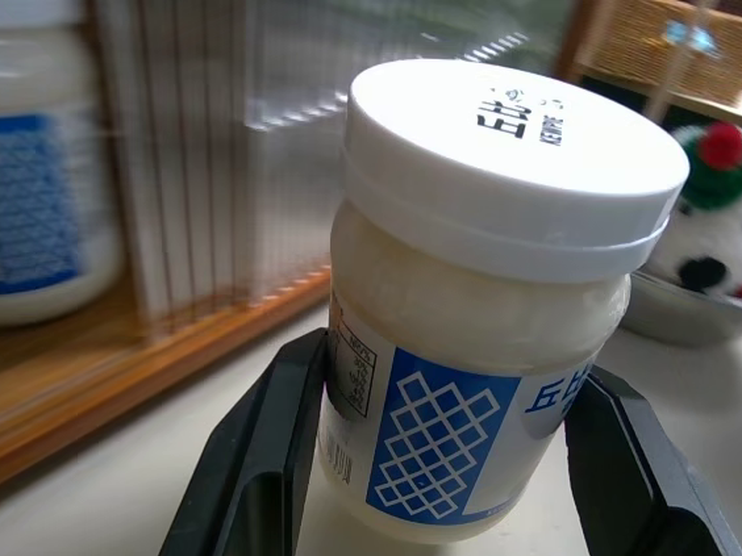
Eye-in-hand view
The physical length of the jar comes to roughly 3.8in.
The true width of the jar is 1.8in.
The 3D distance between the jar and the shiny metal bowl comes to 8.0in.
